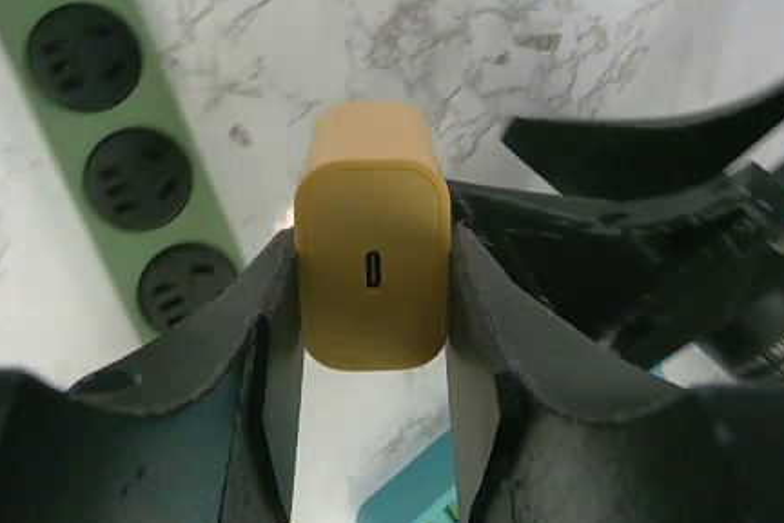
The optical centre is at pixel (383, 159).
Q1. In millimeters, what is the displacement from the camera's optical center to the strip? Use the axes x right, y down, z forward.
A1. (-104, -36, 233)

Q2. What is the camera-relative position of the plug, in millimeters, with the axes x right, y down, z forward?
A2. (-2, 25, 130)

